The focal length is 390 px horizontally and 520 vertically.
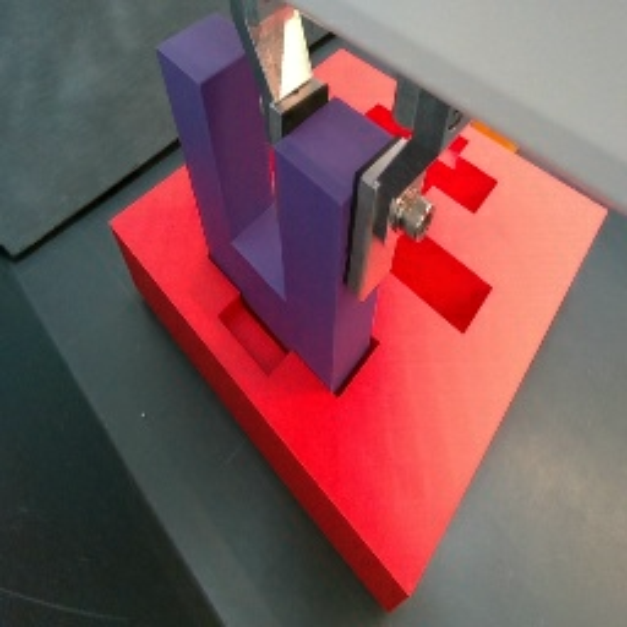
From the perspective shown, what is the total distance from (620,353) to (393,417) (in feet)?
0.63

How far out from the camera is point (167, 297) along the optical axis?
21.7 cm

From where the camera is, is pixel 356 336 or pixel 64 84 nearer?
pixel 356 336

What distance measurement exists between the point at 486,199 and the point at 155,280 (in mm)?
213

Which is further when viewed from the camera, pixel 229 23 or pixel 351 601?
pixel 351 601

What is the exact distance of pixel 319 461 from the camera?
0.17 metres

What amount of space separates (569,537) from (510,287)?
0.11 metres

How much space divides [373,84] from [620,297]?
8.84 inches

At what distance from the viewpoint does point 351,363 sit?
0.20 meters

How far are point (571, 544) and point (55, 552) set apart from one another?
0.808ft

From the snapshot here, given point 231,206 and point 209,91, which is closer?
point 209,91

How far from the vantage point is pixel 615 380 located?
25.1 centimetres

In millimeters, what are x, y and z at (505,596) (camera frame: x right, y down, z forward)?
(103, 108, 195)

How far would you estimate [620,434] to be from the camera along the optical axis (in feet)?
0.77

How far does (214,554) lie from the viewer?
0.20 meters

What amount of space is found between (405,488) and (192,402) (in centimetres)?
14.0

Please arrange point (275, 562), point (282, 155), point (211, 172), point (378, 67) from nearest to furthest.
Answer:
point (282, 155)
point (211, 172)
point (275, 562)
point (378, 67)

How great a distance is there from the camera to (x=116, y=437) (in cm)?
23.4

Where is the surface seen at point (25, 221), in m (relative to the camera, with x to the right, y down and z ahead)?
(-0.220, -0.056, 0.298)

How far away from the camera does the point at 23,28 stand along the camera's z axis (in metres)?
0.29

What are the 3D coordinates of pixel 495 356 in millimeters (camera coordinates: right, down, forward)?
(99, 16, 198)

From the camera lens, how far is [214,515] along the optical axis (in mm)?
213

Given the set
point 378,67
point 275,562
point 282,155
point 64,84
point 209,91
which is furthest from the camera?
point 378,67
